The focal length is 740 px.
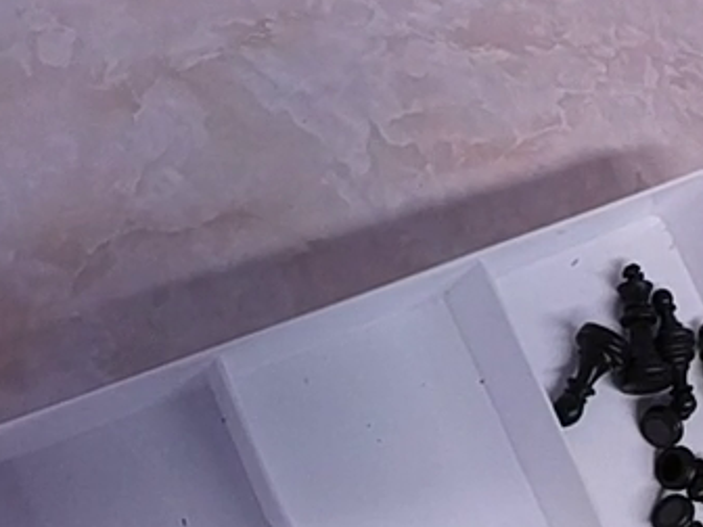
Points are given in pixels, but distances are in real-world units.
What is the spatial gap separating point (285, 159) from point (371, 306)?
0.061 m

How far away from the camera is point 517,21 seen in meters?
0.291

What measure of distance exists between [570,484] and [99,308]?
0.490 feet

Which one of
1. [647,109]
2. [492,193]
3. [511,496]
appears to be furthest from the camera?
[647,109]

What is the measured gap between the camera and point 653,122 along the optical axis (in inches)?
11.47

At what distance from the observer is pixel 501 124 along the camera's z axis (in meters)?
0.270

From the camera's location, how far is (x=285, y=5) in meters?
0.266

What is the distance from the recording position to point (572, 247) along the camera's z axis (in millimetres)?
253

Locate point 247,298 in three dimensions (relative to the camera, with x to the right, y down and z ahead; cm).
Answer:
(-3.2, 1.0, 22.5)

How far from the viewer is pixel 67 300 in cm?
21.1

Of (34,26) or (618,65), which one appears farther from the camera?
(618,65)

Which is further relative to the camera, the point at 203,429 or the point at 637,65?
the point at 637,65

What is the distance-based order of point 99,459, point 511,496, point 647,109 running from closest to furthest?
point 99,459 < point 511,496 < point 647,109

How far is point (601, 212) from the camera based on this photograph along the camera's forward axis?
228 millimetres

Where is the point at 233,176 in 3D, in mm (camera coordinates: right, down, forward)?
(-38, -28, 237)

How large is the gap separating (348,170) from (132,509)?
0.422 ft

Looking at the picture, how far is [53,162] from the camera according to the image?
22.4 centimetres

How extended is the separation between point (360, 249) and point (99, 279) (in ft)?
0.274

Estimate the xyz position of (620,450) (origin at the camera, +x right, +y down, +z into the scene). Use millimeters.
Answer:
(91, 64, 234)

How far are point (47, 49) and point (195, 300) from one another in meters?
0.105

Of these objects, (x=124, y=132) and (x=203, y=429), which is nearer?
(x=203, y=429)

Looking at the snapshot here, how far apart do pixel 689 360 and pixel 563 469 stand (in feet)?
0.230

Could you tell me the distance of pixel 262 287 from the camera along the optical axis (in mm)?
227
